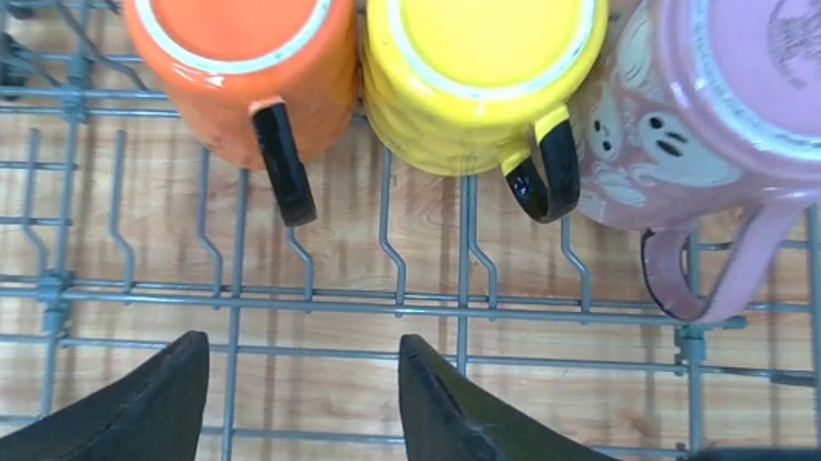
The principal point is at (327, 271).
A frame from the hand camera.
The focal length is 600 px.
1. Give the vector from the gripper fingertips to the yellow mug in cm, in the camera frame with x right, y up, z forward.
(6.1, 10.9, 5.2)
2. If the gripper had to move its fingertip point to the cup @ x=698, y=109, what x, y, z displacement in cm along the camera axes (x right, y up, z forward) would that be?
(11.4, 6.6, 2.3)
